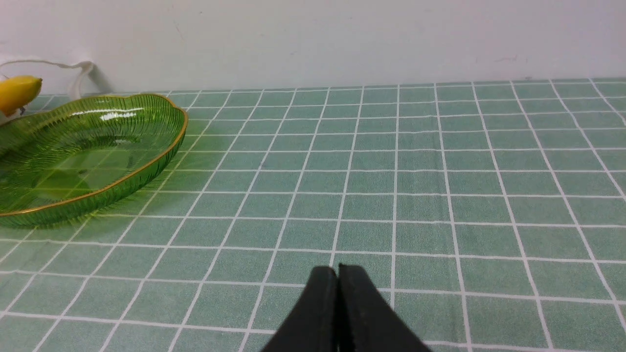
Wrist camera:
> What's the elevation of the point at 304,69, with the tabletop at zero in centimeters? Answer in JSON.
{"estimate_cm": 2.5}
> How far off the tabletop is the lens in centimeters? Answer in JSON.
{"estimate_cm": 23.4}
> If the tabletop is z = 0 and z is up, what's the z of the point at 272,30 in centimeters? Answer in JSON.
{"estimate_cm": 7.9}
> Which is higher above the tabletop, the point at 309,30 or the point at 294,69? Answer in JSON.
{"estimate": "point at 309,30"}
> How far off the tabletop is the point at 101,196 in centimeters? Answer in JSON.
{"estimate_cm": 2.5}
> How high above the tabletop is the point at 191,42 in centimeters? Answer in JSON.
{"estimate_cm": 6.8}
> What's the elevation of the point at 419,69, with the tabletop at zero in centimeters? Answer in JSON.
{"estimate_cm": 1.9}
